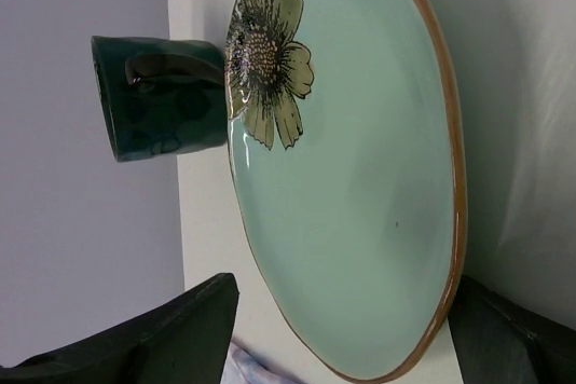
The gap from the gripper tips to the plate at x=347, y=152 is around 6.3 centimetres.
The gap from the gripper tips to the dark green mug is around 20.8 centimetres.
